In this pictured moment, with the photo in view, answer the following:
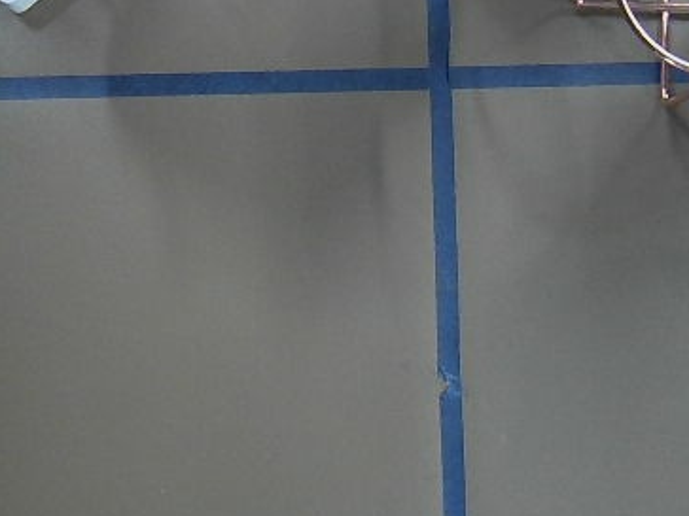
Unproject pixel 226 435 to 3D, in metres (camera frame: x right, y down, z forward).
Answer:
(-0.052, 0.078, 0.387)

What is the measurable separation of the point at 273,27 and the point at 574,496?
247 millimetres

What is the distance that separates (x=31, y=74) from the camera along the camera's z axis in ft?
1.28

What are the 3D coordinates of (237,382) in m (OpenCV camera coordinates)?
(-0.047, 0.055, 0.387)

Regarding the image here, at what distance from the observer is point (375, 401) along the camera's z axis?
1.273ft

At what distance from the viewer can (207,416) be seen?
1.269 ft

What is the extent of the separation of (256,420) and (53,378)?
0.296 feet

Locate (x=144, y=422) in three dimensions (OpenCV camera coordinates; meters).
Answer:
(-0.088, 0.072, 0.386)

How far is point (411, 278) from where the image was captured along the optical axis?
390 millimetres

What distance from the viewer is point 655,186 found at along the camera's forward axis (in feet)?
1.29

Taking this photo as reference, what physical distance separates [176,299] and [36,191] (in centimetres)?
7.7

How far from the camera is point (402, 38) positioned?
393 millimetres

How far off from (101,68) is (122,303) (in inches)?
4.08

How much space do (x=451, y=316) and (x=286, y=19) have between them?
15.1 centimetres

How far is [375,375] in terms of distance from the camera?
38.8 centimetres

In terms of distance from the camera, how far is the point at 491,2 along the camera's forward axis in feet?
1.29

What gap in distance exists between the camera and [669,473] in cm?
38.9

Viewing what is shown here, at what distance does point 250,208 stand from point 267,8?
8.9cm
